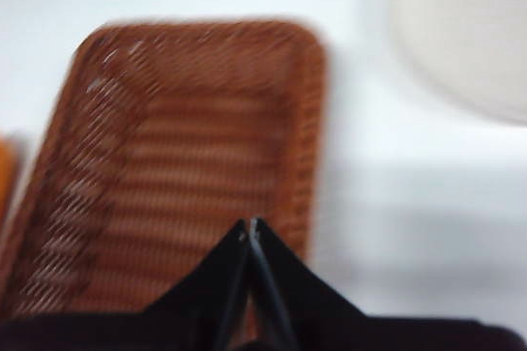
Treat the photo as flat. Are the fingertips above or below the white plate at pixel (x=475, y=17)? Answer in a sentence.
In the photo, the fingertips are below the white plate at pixel (x=475, y=17).
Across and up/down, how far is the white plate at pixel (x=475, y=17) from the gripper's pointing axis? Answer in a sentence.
In the gripper's frame, pointing the fingers straight at the white plate at pixel (x=475, y=17) calls for a shift of 0.171 m to the right and 0.043 m up.
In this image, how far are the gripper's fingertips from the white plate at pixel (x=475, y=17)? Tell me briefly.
approx 0.300 m
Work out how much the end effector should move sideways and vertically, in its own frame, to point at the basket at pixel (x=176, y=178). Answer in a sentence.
The alignment correction needed for the basket at pixel (x=176, y=178) in the end effector's frame is 0.060 m to the left and 0.078 m down.
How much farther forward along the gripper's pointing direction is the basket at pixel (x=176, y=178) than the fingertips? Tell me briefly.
The basket at pixel (x=176, y=178): 0.212 m.
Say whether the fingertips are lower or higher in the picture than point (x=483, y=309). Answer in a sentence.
The fingertips are higher in the picture.
